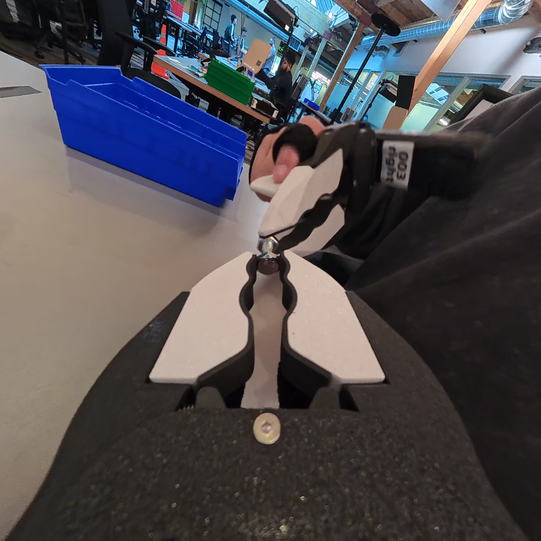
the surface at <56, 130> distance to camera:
16 in
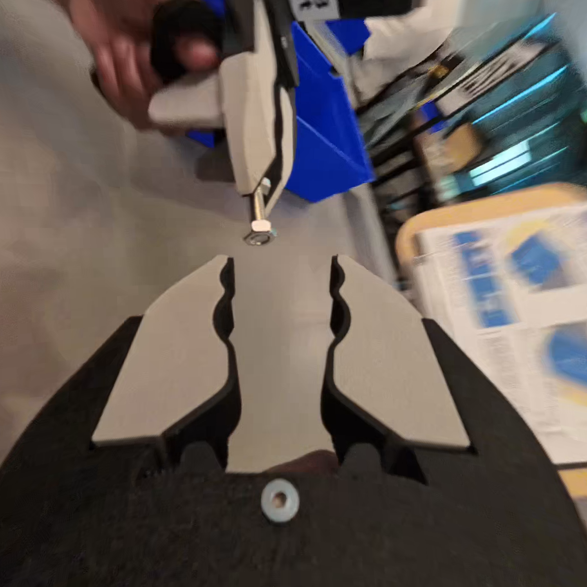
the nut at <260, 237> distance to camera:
5 in
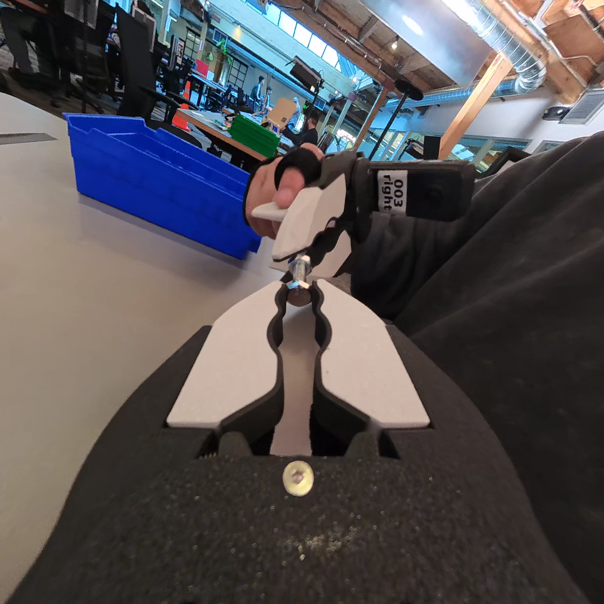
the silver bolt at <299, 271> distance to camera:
6 in
